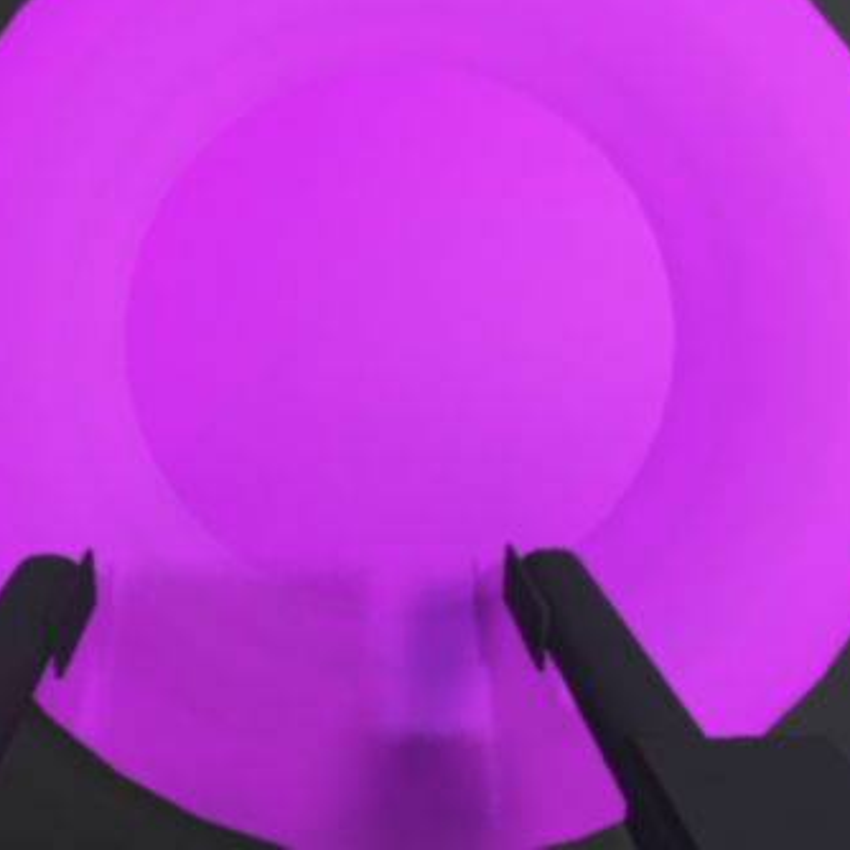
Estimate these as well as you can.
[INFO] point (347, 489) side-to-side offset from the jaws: right: 0.010 m
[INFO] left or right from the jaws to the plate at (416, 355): right
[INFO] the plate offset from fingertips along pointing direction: 0.042 m
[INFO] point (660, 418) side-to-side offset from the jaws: right: 0.077 m
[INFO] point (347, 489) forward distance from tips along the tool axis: 0.033 m
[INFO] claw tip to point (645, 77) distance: 0.127 m
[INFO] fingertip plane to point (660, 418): 0.032 m
